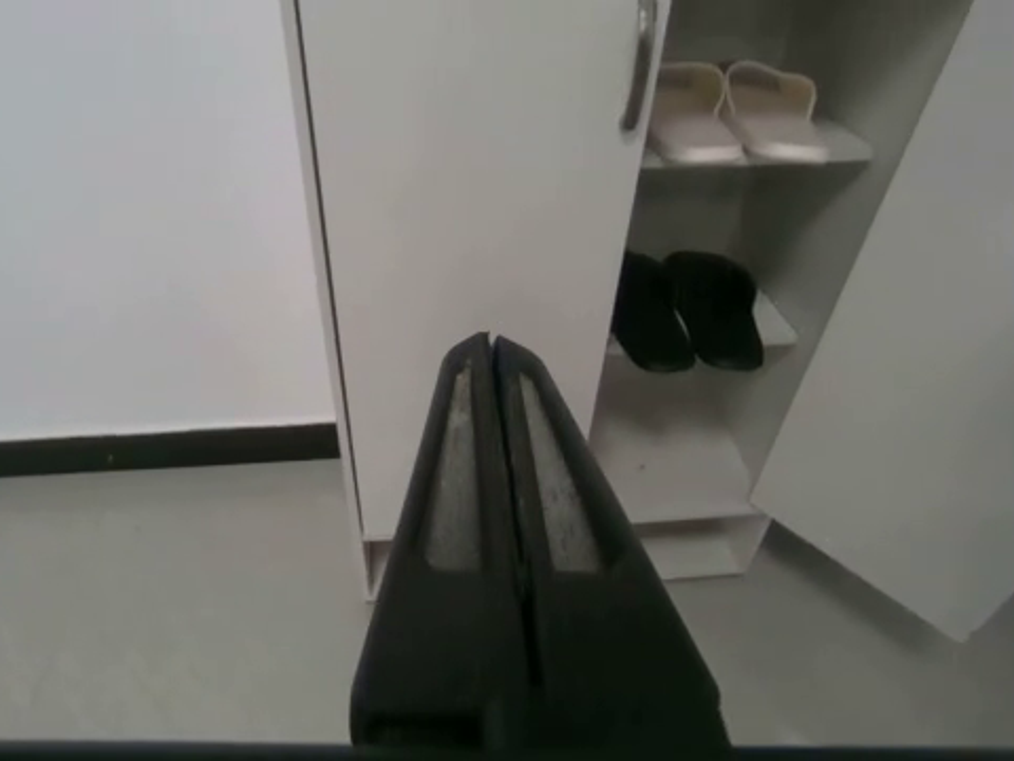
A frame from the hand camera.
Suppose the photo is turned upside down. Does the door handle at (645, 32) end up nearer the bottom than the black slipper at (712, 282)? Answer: yes
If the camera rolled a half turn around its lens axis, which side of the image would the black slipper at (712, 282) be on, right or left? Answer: left
